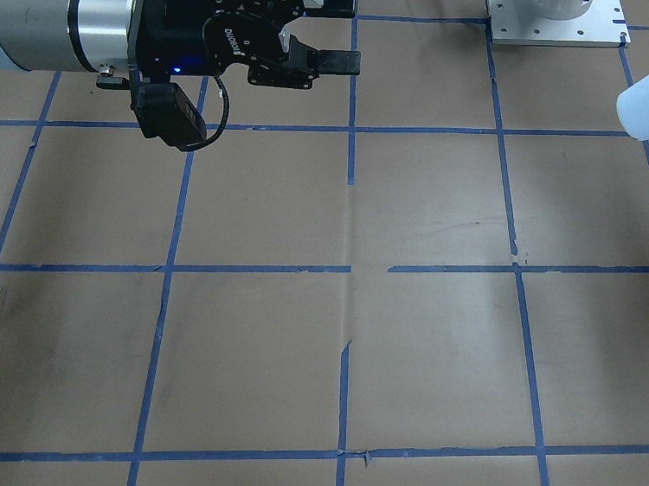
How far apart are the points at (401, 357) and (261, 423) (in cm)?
19.2
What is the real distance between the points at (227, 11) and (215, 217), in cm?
48.4
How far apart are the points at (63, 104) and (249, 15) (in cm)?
65.7
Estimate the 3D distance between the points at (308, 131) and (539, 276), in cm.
41.8
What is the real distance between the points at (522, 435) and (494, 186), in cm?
36.0
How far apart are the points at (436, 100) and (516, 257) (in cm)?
29.7
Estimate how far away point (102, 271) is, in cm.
83.3
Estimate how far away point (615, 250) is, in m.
0.89
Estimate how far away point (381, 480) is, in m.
0.72
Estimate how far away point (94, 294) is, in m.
0.82
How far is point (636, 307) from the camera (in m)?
0.84
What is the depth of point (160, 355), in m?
0.78
